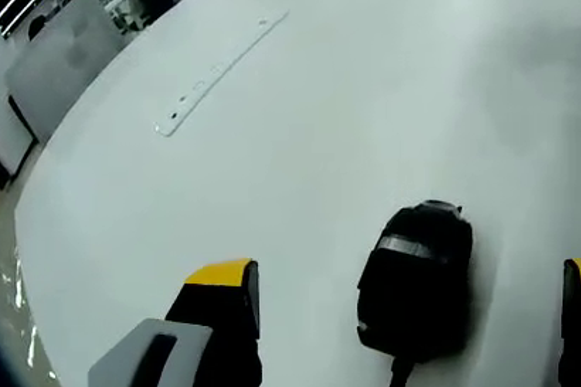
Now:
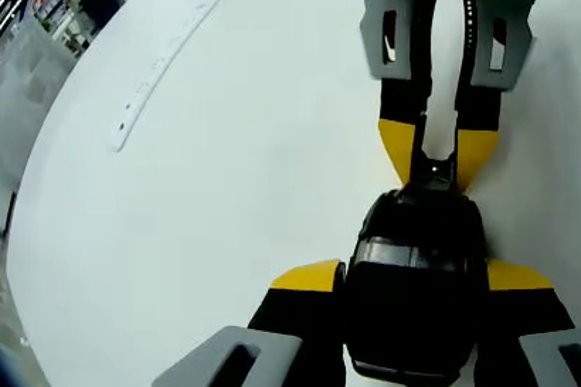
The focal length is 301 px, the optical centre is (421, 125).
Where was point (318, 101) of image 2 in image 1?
[366, 126]
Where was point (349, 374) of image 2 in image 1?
[352, 352]
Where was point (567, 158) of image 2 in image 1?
[568, 202]
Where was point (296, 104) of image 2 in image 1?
[347, 125]
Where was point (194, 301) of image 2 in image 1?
hidden
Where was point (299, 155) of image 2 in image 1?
[345, 168]
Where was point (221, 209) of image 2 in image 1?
[268, 200]
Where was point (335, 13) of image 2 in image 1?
[388, 52]
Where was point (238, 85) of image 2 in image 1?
[296, 100]
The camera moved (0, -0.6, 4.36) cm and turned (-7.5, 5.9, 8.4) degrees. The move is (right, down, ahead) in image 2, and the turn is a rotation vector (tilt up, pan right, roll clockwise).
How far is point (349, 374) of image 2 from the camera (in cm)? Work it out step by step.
Match in image 1: (352, 352)
Lens distortion: too large to triangulate
Depth ≈ 12.0 cm
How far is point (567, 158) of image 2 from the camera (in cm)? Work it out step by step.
Match in image 1: (568, 202)
Lens distortion: too large to triangulate
Depth ≈ 19.3 cm
